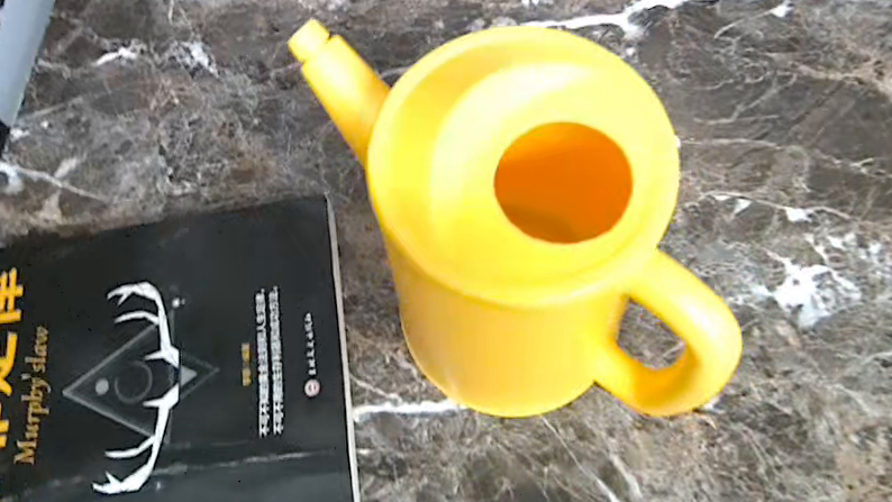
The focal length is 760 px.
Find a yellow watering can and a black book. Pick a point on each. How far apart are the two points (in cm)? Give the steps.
Yellow watering can: pixel (515, 149), depth ≈ 23.8 cm
Black book: pixel (117, 426), depth ≈ 32.0 cm
Difference in the image plane ≈ 18.4 cm
Depth difference = 32.0 - 23.8 = 8.2 cm
Total distance = √(difference in the image plane² + depth difference²) = √(18.4² + 8.2²) = 20.1 cm
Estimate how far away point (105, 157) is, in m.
0.41
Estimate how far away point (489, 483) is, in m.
0.30
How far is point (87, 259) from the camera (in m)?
0.36
